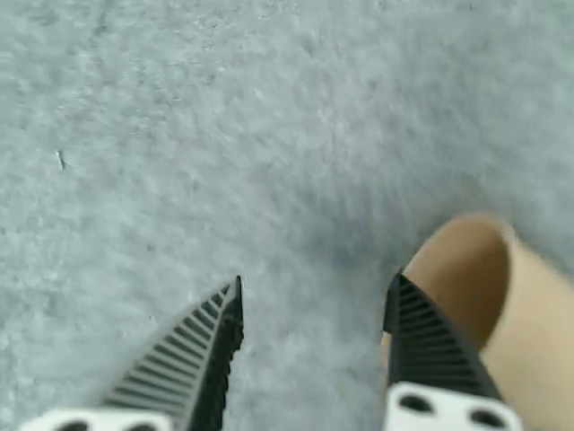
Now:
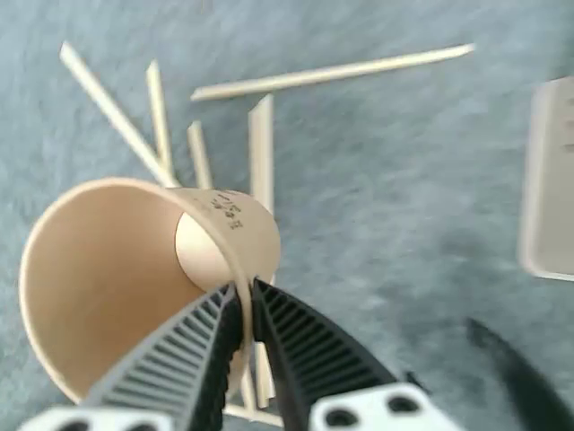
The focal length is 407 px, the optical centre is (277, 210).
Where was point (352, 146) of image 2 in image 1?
out of view
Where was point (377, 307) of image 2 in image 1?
out of view
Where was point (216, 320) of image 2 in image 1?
on the gripper
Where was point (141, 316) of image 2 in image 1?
out of view
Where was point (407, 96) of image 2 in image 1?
out of view
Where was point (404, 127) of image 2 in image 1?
out of view
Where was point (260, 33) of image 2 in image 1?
out of view
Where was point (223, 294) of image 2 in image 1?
on the gripper
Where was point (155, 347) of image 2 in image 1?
on the gripper
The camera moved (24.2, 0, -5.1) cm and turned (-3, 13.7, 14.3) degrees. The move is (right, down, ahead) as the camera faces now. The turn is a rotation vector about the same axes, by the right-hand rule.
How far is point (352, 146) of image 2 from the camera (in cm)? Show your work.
Match in image 1: out of view, so can't triangulate
Depth by eye ≈ 26.2 cm
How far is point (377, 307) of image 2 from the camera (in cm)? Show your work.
Match in image 1: out of view, so can't triangulate
Depth by eye ≈ 26.4 cm
